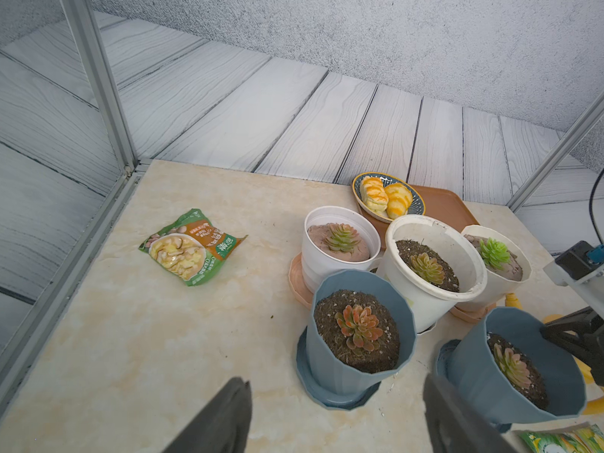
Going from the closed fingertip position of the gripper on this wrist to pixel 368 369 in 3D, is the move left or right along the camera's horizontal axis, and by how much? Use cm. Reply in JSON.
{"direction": "right", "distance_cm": 6.9}

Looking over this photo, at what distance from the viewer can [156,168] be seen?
62.7 cm

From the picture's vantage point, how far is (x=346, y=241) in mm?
396

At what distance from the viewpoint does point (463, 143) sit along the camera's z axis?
0.698m

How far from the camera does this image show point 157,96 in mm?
572

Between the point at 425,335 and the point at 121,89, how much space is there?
73.5 centimetres

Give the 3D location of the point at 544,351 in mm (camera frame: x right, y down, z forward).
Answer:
(365, 175, 333)

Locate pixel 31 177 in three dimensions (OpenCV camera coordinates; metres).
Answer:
(-0.384, -0.065, 0.416)

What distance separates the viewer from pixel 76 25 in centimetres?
47.6

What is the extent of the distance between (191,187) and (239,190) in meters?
0.103

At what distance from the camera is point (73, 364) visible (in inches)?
13.37

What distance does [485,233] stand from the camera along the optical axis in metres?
0.476

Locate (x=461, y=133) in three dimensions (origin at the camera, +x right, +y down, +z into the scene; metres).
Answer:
(0.452, -0.245, 0.681)

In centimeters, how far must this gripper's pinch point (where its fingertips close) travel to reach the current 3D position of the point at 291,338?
32.3

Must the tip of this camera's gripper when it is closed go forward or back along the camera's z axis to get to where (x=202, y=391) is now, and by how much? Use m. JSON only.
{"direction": "forward", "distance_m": 0.240}

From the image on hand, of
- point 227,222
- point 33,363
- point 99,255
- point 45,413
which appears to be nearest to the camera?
point 45,413

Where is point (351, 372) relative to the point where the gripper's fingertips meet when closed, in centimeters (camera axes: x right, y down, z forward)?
(4.1, 8.8, 16.4)

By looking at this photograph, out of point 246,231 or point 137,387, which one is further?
point 246,231

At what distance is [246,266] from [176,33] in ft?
1.404

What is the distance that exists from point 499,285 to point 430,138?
1.413ft

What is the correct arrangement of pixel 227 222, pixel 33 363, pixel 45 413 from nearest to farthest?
pixel 45 413 → pixel 33 363 → pixel 227 222

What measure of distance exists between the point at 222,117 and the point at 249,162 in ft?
0.372

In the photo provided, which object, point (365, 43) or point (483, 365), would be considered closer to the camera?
point (483, 365)

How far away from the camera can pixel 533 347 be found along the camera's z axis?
34.6 centimetres

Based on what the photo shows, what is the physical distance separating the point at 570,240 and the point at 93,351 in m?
1.124

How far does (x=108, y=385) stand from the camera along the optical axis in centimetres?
32.8

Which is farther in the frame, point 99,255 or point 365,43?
point 365,43
